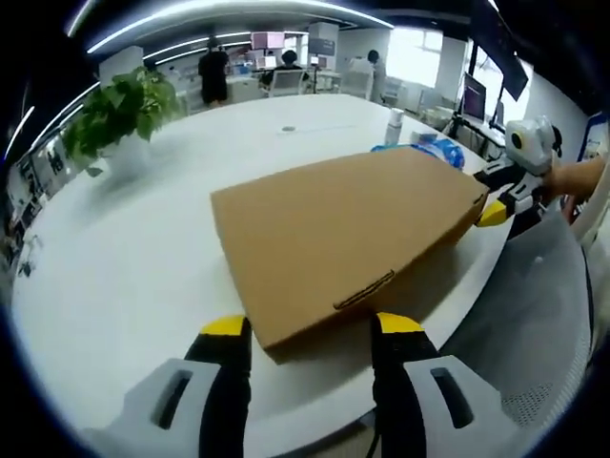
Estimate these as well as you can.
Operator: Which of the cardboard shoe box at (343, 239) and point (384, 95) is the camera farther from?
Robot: point (384, 95)
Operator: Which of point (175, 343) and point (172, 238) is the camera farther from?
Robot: point (172, 238)
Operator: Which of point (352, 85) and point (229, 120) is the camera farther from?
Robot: point (352, 85)
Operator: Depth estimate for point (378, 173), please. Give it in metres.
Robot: 0.195
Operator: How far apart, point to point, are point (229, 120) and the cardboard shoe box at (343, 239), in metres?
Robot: 0.729
